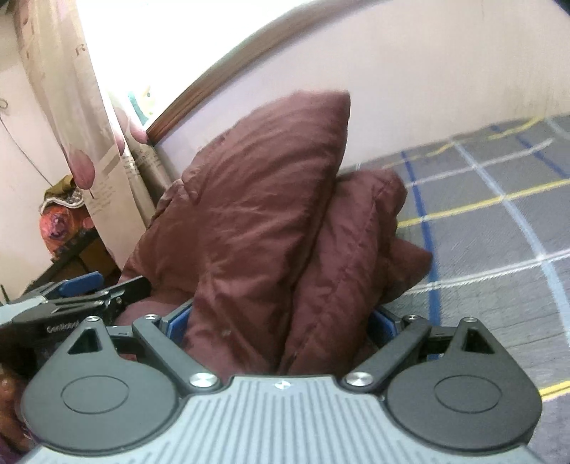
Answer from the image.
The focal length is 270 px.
Which is further into the scene, the spot at pixel (137, 75) or the plaid bed sheet at (492, 221)? the spot at pixel (137, 75)
how far apart the spot at pixel (112, 311) and the plaid bed sheet at (492, 221)
(in centimeters) A rough figure will do. 35 centimetres
which is deeper the spot at pixel (112, 311) or the spot at pixel (104, 95) the spot at pixel (104, 95)
Give me the range from the camera to the spot at pixel (224, 449). (in centimeters) A rough figure will do. 3 centimetres
Distance between the spot at pixel (137, 75) and the spot at pixel (274, 422) please
(in centimeters) A rough figure will do. 130 centimetres
What's the camera-distance offset of the spot at pixel (85, 89) beyond the spot at pixel (274, 422)? (in centimeters) A rough figure will do. 50 centimetres
From this vantage point, how far off is the spot at pixel (441, 198)? (in centimeters) A rough figure will do. 28 centimetres
